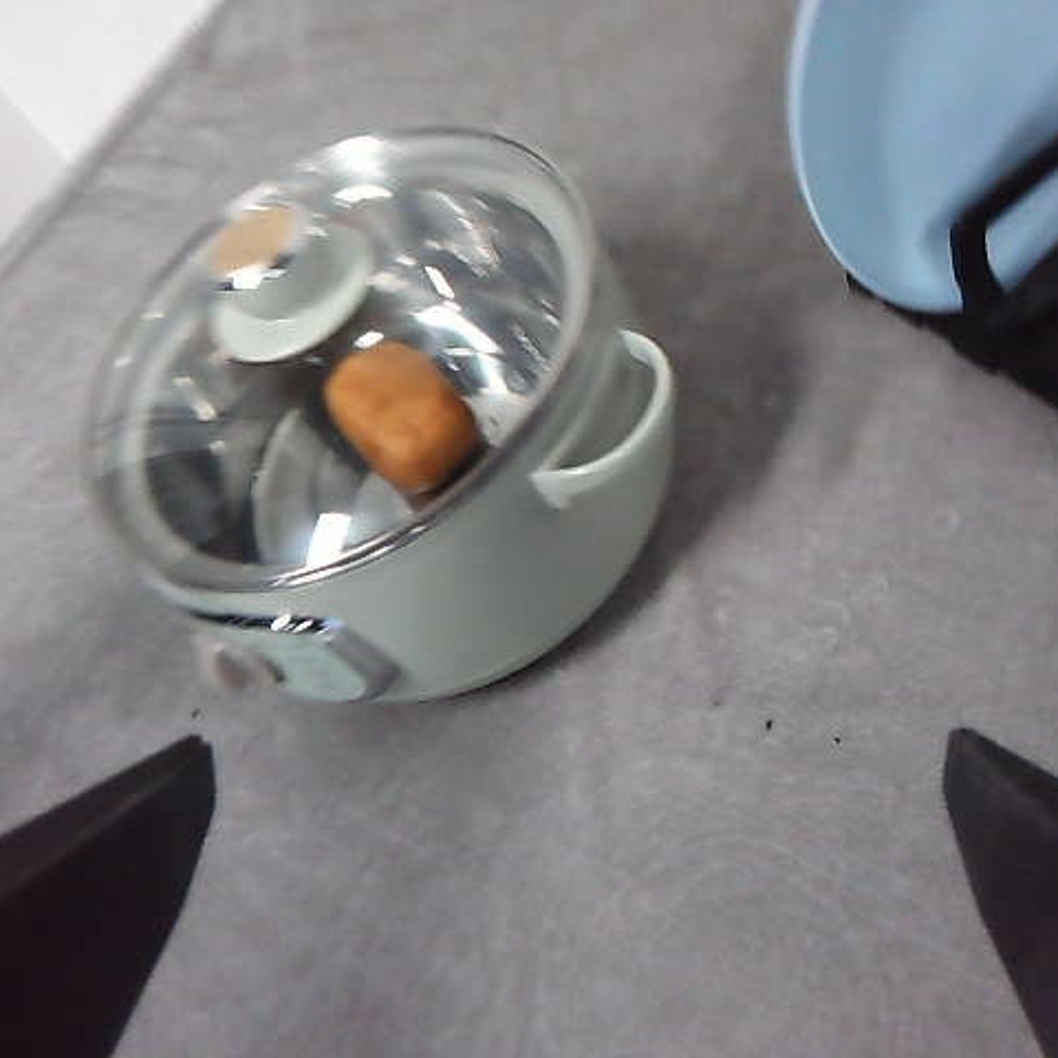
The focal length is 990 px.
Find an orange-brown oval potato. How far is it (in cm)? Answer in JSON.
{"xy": [395, 406], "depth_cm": 44.8}
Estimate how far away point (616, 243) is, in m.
0.595
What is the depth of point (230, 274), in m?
0.377
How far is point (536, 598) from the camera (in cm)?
40.4
